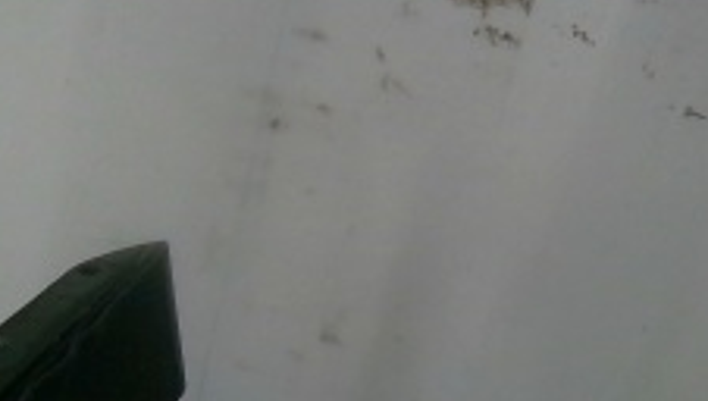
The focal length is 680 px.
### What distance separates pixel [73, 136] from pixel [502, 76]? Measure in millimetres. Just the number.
148

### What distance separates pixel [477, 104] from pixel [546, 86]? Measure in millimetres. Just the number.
23

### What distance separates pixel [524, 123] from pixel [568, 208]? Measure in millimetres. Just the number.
32

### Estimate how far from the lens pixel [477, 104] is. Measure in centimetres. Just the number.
22.2

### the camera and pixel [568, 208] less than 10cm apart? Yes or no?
no

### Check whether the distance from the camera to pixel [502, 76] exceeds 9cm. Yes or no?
yes

